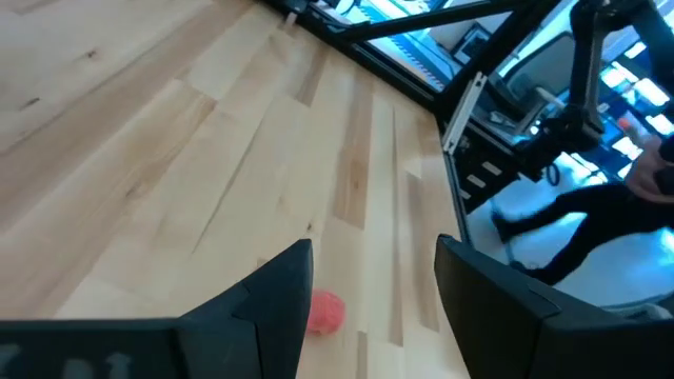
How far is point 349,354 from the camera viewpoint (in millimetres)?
247

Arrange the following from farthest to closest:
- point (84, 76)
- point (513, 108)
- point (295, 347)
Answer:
1. point (513, 108)
2. point (84, 76)
3. point (295, 347)

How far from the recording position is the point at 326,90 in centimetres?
48.5

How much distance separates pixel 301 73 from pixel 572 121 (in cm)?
51.7

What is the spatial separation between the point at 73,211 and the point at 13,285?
0.050 m

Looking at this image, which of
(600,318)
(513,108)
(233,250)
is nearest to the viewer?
(600,318)

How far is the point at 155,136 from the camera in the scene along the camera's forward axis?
10.70 inches

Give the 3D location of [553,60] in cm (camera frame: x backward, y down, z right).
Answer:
(-254.3, -99.7, 160.4)

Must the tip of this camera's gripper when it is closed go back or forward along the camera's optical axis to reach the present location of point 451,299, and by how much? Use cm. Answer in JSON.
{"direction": "back", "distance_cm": 1.8}

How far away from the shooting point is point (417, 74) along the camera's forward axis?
804mm

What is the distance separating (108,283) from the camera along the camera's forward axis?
19.2 cm

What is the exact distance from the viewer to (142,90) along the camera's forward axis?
29.5cm

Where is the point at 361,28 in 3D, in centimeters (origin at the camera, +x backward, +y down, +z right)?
(-58.1, -28.1, 3.6)

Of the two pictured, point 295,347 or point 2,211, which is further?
point 2,211

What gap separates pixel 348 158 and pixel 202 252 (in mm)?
216

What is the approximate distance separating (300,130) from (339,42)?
0.928 ft

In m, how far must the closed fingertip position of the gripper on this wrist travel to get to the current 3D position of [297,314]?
0.035

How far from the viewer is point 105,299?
0.186m

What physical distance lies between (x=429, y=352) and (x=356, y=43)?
51.4 centimetres

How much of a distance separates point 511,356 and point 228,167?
0.268 meters

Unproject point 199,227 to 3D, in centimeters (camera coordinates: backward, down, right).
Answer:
(-24.4, 2.5, -10.1)

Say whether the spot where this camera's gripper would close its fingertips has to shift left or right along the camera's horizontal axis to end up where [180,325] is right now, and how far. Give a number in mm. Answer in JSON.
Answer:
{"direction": "left", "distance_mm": 27}

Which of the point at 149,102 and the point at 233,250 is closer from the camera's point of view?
the point at 233,250

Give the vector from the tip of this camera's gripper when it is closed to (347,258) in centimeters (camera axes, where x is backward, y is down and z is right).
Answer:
(-19.4, 3.9, -0.4)

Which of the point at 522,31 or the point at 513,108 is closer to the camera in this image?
the point at 522,31

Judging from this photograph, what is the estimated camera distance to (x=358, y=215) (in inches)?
13.75

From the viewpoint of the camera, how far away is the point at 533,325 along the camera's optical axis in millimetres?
58
